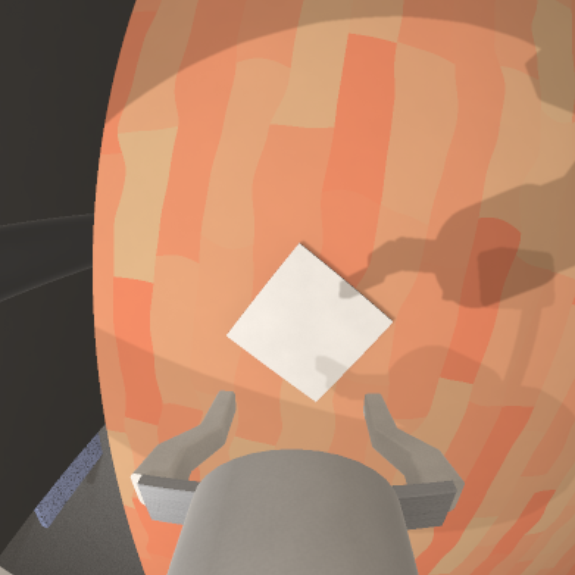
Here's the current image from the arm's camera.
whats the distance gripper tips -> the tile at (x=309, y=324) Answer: 10.5 cm
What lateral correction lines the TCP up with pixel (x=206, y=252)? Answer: left 7.5 cm
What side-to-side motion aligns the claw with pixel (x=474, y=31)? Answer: right 14.0 cm
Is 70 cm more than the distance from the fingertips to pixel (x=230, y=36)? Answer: yep
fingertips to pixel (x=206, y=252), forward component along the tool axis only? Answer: 11.3 cm
